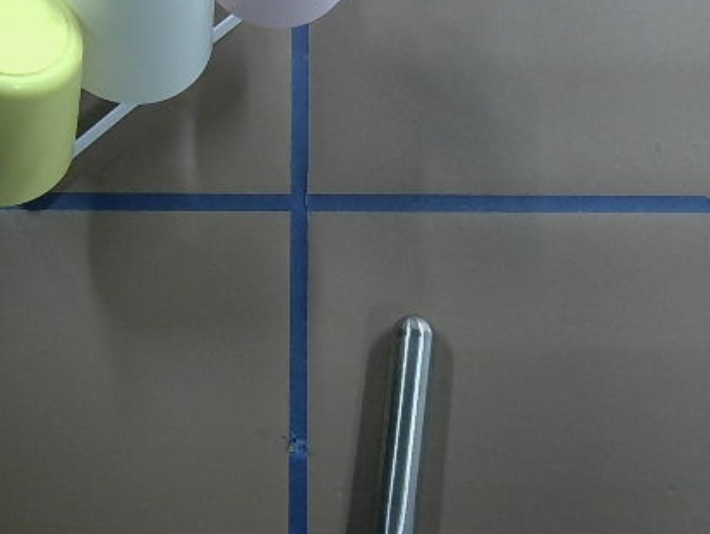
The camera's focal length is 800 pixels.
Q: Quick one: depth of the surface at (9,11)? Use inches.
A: 11.6
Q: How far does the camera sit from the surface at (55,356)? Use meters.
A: 0.432
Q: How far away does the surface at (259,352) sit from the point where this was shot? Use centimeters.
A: 43.8
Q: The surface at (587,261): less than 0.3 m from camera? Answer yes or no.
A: No.
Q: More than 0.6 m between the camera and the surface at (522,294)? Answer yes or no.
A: No.
